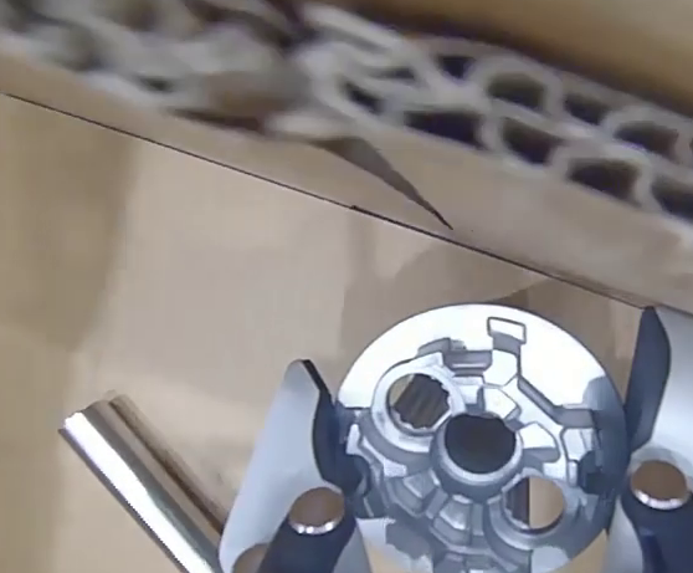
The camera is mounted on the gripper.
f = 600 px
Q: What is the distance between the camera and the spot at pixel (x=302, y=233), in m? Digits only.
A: 0.193
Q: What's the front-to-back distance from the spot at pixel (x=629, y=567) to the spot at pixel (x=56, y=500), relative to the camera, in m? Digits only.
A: 0.144
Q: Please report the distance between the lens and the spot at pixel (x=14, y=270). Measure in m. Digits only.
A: 0.216
